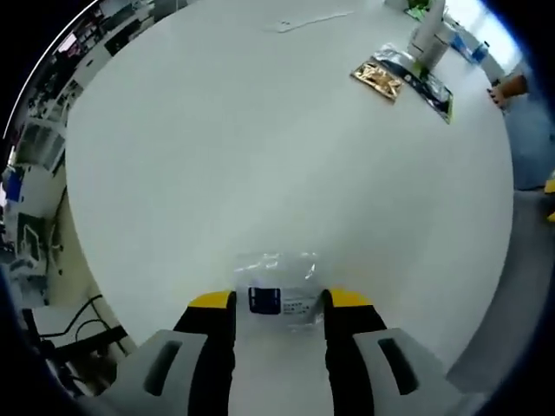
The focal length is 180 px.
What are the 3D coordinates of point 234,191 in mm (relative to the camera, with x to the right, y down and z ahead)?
(-37, -13, 143)

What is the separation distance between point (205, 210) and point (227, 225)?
2.4 cm

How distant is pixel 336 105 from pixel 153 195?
7.78 inches

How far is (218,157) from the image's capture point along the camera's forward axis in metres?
0.148

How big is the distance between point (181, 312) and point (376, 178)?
0.680 feet

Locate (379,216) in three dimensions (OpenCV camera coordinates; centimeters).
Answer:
(8.2, 0.7, 13.7)

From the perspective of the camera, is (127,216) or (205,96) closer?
(127,216)

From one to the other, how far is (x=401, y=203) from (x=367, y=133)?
7.2 centimetres

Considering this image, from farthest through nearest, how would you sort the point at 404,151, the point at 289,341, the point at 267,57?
the point at 267,57 > the point at 404,151 > the point at 289,341

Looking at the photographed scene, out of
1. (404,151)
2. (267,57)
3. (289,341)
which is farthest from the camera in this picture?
(267,57)

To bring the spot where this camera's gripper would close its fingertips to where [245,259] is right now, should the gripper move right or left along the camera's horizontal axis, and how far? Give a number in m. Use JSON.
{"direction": "left", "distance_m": 0.023}

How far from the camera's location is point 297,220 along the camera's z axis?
0.453ft

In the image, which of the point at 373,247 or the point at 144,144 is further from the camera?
the point at 144,144

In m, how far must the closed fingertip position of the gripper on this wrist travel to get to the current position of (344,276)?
0.053

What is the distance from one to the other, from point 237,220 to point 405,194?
0.490 feet

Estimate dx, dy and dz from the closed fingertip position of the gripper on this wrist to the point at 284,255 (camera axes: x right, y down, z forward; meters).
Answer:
(0.006, -0.016, 0.009)

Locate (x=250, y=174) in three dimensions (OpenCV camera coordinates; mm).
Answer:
(-24, -27, 145)

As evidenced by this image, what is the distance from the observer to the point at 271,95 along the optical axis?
0.159 meters

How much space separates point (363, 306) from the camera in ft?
0.261

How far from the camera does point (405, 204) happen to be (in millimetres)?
139

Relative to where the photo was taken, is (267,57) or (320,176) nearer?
(320,176)

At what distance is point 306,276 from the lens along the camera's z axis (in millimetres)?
122

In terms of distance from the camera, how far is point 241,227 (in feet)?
0.452

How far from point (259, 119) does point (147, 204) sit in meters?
0.133

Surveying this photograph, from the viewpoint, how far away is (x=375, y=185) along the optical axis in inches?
5.59

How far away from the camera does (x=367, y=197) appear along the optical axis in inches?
5.52

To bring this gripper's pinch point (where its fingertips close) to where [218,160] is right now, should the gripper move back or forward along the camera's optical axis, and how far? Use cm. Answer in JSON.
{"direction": "forward", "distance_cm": 2.3}
